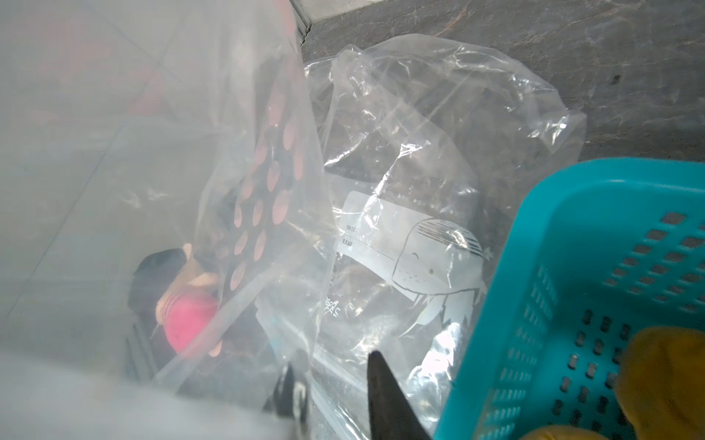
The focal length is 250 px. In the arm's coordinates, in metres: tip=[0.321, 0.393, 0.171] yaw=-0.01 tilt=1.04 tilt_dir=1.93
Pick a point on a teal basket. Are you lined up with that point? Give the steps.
Teal basket: pixel (600, 271)
Spot straight below the gripper: (432, 359)
Gap right in the image ≈ 0.115 m
Gap up in the image ≈ 0.046 m
Image right, in the arm's axes = (cos(yaw), sin(yaw)) = (cos(-0.01), sin(-0.01)) = (1.000, -0.010)
Image up, in the arm's axes = (-sin(yaw), cos(yaw)) = (0.010, 1.000)
Move = gap right · image right + gap up · image up = 0.115 · (1.000, -0.010) + 0.046 · (0.010, 1.000) = (0.115, 0.045) m
Goal = tip + move = (0.321, 0.393) + (0.115, 0.045) = (0.436, 0.438) m
Length of the move = √(0.115² + 0.045²) = 0.123 m
Lined up (within 0.02 m)? 0.123 ≥ 0.02, so no
